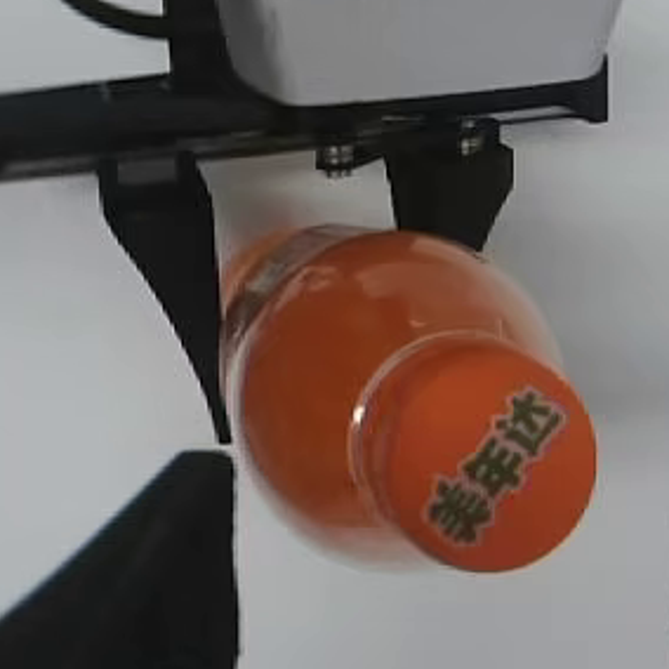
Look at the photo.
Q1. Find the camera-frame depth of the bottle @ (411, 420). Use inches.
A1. 5.9 in.

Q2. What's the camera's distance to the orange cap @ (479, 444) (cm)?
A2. 15.0 cm.

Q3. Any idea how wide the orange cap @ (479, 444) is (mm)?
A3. 32 mm.

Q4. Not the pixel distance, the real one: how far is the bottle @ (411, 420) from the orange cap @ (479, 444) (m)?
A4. 0.009 m.

